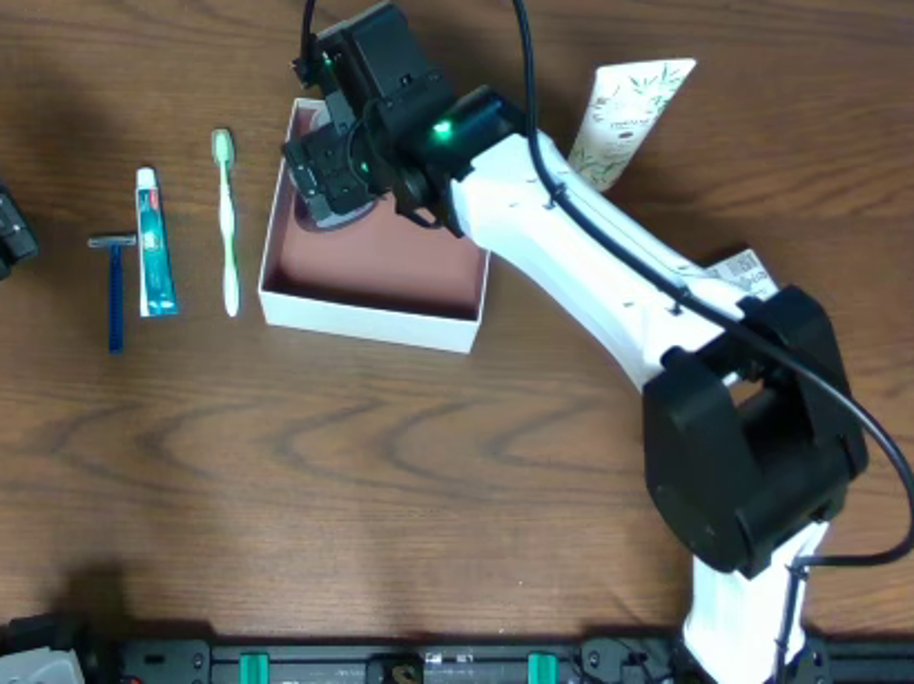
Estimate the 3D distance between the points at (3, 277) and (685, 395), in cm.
42.0
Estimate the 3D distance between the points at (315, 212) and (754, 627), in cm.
42.0
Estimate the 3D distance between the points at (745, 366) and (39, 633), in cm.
48.9
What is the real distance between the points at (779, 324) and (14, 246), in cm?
46.0
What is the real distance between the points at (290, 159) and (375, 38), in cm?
16.3
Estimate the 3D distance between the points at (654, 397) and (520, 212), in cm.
13.8
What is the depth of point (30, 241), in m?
0.665
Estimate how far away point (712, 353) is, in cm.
48.1
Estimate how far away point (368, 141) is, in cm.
72.4
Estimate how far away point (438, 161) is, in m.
0.597
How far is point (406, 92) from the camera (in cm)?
65.3
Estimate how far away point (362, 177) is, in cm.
75.7
